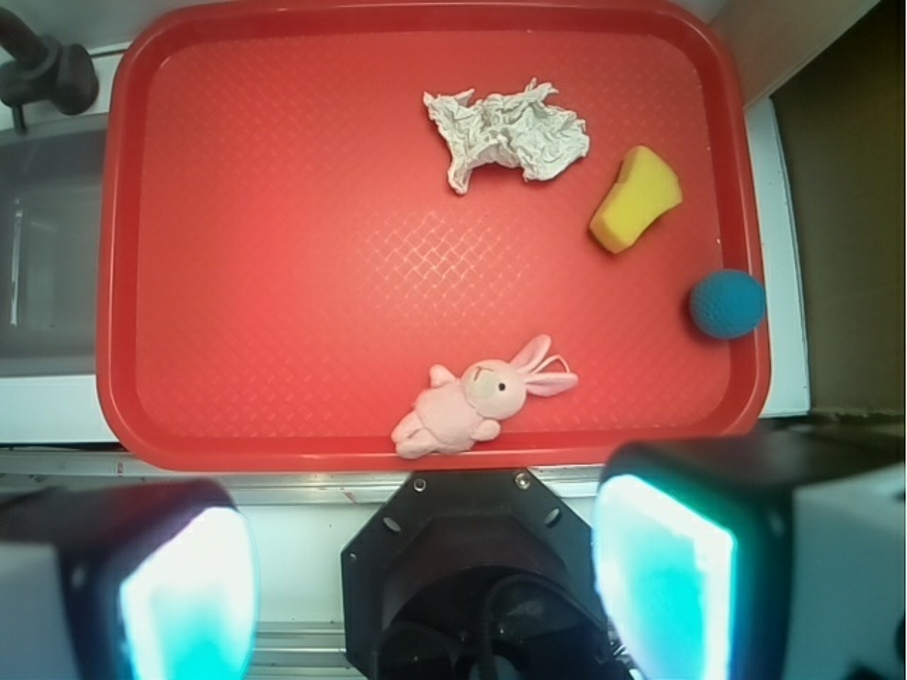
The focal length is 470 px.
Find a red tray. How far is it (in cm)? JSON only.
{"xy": [285, 255], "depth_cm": 28.3}
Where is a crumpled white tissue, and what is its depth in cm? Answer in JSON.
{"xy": [503, 133], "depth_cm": 26.1}
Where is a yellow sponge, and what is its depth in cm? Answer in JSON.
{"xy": [637, 199], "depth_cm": 26.4}
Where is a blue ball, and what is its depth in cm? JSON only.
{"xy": [727, 302], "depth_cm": 25.3}
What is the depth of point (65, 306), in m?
0.281
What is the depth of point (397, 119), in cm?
28.9
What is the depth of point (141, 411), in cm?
27.4
